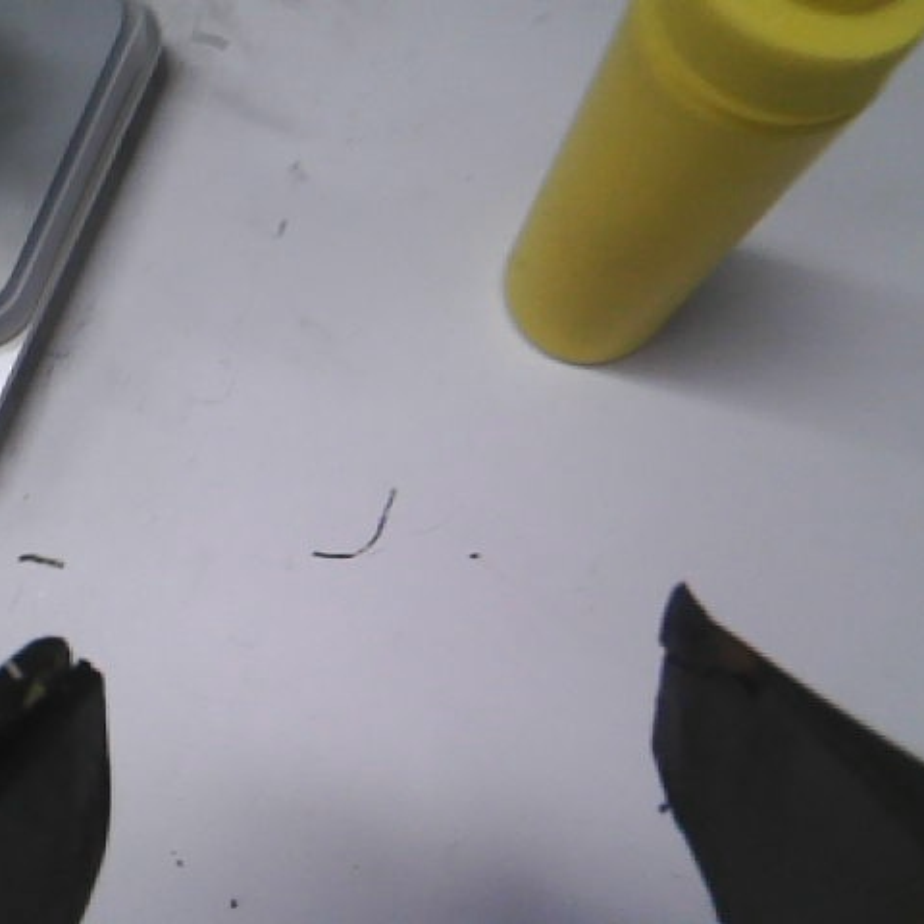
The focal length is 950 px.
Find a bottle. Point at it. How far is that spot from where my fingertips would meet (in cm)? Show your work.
Where the fingertips would meet: pixel (380, 699), depth ≈ 11.7 cm
Bottle: pixel (715, 101), depth ≈ 20.5 cm
Forward = object depth - fingertip depth = 20.5 - 11.7 = 8.8 cm
Right of the fingertips ≈ 7.4 cm
Down from the fingertips ≈ -10.5 cm
Straight-line distance = sqrt(forward^2 + right^2 + down^2) = sqrt(8.8^2 + 7.4^2 + (-10.5)^2) = 15.6 cm
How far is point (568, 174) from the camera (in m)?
0.275
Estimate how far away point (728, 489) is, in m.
0.342
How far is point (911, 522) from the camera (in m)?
0.343
